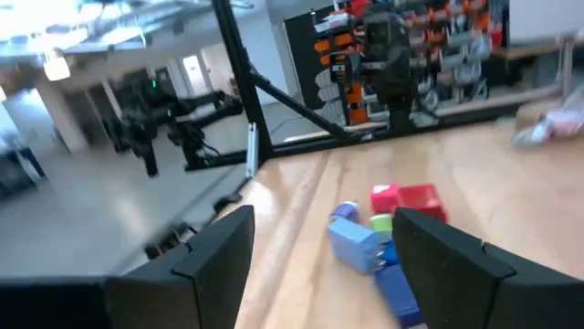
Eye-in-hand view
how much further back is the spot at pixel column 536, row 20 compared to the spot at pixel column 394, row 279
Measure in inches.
~7.2 inches
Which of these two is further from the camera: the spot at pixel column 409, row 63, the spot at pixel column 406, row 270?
the spot at pixel column 409, row 63
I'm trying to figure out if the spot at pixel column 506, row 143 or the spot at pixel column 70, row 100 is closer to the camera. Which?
the spot at pixel column 506, row 143
